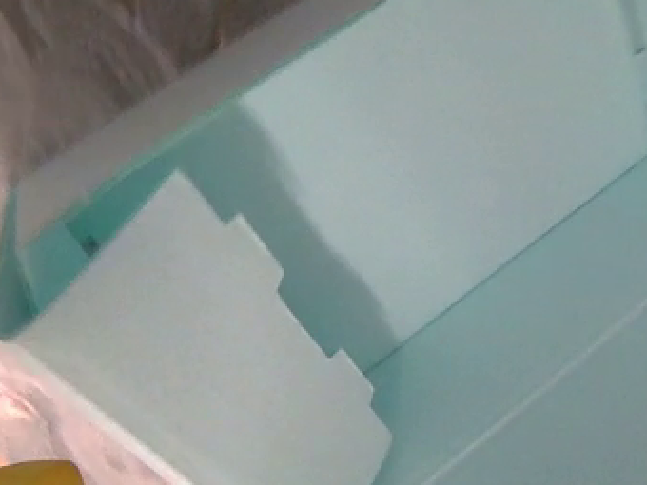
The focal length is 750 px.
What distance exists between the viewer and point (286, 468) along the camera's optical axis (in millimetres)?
164

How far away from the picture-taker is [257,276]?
0.504 feet

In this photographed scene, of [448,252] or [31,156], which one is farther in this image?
[448,252]

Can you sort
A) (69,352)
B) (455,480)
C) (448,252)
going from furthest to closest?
(448,252), (455,480), (69,352)

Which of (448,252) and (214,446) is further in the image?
(448,252)

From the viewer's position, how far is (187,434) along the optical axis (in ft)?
0.470

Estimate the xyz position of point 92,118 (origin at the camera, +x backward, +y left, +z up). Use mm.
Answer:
(-152, 44, 24)

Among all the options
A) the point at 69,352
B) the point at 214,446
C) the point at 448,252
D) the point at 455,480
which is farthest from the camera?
the point at 448,252

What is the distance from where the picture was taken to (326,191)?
0.592ft

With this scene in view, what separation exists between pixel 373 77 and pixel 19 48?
0.071m

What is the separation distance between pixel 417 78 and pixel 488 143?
0.099 feet

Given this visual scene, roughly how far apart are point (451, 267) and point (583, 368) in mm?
47

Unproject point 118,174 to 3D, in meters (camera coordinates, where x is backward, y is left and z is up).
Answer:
(-0.125, 0.032, 0.011)

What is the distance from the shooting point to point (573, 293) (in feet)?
0.650

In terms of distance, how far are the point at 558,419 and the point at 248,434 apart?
0.074 meters

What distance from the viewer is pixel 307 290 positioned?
192 mm

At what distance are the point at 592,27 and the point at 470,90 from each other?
0.130 feet

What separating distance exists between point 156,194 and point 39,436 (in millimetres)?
80

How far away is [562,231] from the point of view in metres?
0.216

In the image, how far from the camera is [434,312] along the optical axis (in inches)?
8.44

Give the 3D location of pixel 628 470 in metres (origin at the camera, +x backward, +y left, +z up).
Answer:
(-0.158, -0.067, -0.051)

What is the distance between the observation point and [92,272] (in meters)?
0.125

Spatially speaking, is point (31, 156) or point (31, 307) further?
point (31, 156)
